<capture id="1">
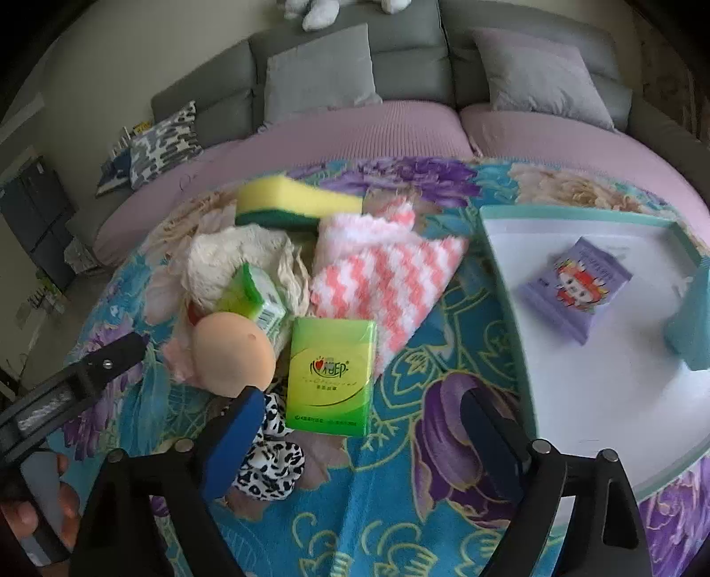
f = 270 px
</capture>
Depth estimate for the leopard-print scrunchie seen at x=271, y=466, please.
11.9 cm
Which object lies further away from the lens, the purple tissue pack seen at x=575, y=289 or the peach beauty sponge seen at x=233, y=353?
the purple tissue pack
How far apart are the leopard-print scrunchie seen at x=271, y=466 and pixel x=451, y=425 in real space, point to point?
10.1 cm
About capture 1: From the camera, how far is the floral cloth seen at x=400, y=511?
11.8 cm
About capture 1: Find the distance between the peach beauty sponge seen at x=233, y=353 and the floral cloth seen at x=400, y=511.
12.1 cm
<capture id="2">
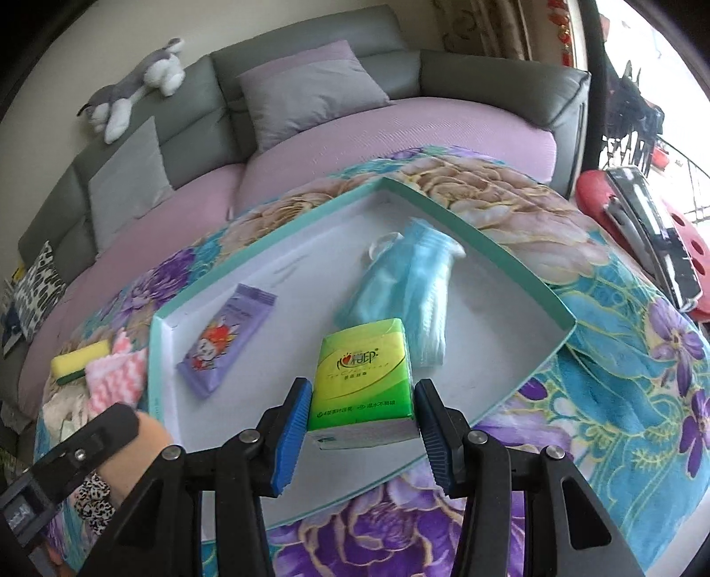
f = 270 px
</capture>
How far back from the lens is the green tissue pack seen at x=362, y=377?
11.4 cm
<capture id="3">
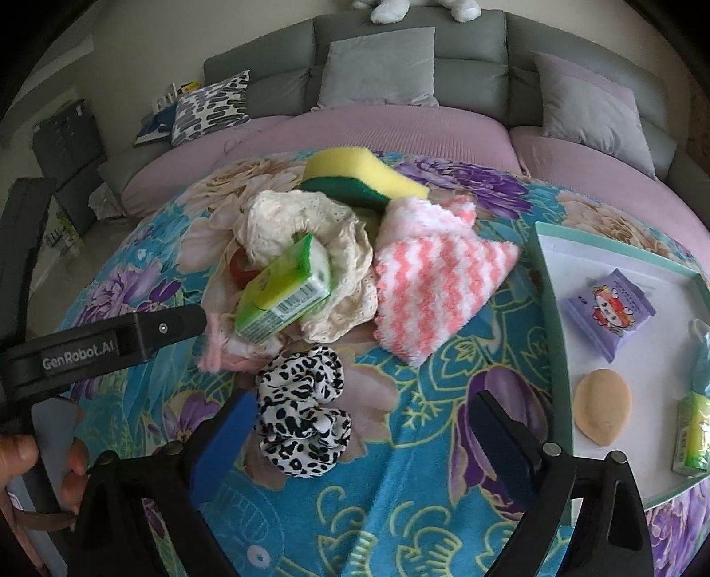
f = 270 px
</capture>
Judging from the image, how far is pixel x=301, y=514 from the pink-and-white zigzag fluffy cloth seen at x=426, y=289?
15.7 cm
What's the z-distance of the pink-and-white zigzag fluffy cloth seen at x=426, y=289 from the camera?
17.4 cm
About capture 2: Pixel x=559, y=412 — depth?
12.5 cm
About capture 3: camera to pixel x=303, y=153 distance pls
42.4 cm
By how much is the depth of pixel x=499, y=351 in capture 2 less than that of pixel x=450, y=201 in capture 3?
5.7 cm
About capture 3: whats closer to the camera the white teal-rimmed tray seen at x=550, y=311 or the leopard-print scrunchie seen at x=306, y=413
the leopard-print scrunchie
